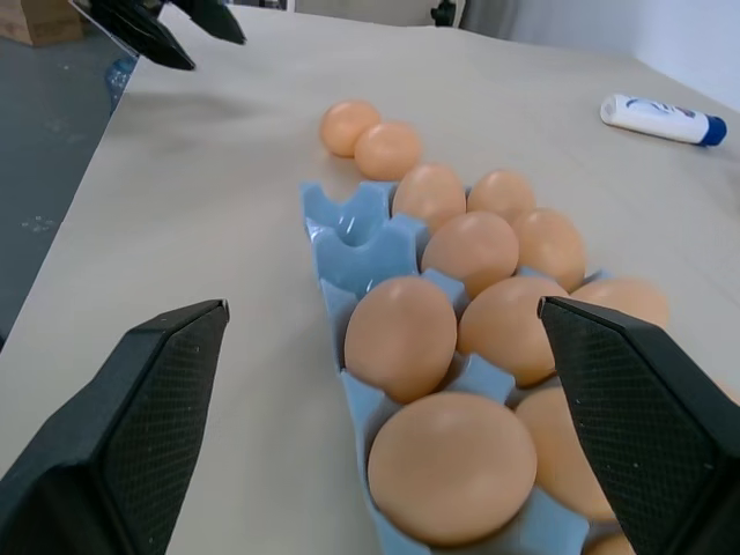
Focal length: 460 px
Is the breadth of the tan egg at pixel <474, 249> smaller than 9 cm? Answer yes or no.
Yes.
Can you tell how far the tan egg at pixel <474, 249> is from the camera? [cm] A rough figure will do.
21 cm.
